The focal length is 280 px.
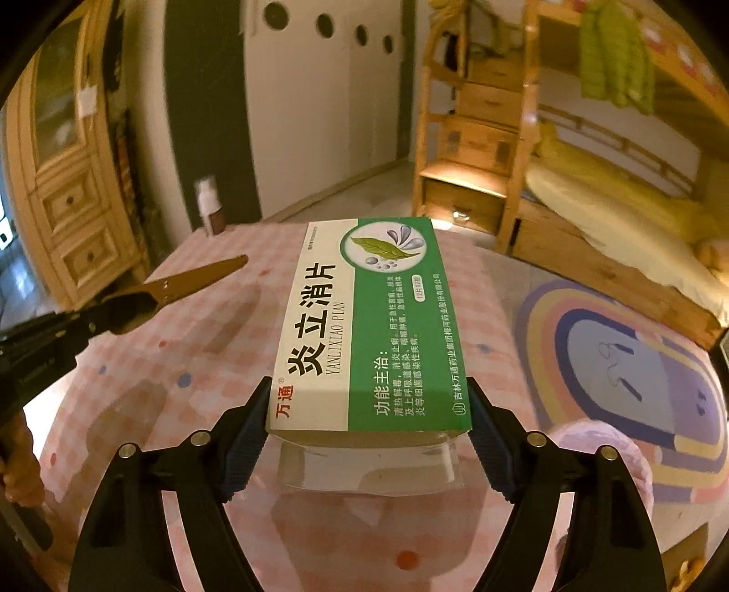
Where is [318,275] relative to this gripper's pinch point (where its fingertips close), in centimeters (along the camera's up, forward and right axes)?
(5.4, 0.8, -2.5)

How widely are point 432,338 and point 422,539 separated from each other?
4.50 inches

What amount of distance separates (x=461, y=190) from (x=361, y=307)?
1.336 metres

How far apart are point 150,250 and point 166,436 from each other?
135.4cm

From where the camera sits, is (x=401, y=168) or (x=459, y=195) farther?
(x=401, y=168)

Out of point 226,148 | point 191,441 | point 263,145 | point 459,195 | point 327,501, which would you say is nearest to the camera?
point 191,441

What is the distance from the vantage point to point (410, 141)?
2.329m

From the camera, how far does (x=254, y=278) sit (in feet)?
0.969

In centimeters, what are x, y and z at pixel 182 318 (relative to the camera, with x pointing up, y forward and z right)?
(-0.9, 24.5, -19.1)

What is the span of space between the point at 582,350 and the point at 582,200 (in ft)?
2.047

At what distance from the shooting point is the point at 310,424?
0.293 feet

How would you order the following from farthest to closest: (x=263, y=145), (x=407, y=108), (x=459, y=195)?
(x=407, y=108)
(x=459, y=195)
(x=263, y=145)

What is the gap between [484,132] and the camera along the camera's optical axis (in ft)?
3.817

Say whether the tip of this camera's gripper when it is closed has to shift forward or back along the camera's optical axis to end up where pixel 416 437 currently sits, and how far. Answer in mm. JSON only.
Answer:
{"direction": "back", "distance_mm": 35}

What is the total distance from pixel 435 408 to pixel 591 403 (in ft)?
2.741

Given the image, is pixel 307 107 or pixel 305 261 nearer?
pixel 305 261

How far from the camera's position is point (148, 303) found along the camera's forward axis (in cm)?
14.0

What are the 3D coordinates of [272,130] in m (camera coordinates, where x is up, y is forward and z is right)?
(0.847, 1.079, -0.453)

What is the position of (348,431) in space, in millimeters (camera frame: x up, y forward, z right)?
(-41, 88, -6)

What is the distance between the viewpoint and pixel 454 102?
1.903m

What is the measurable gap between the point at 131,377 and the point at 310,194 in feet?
5.011

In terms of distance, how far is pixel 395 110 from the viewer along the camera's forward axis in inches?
75.20

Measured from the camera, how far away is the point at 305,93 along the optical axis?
1120mm

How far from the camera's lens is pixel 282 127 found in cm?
112.0

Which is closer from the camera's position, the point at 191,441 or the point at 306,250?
the point at 191,441

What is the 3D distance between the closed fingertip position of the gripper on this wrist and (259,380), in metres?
0.108

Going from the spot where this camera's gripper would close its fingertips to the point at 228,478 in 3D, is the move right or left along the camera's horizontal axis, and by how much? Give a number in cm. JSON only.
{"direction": "left", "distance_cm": 3.9}
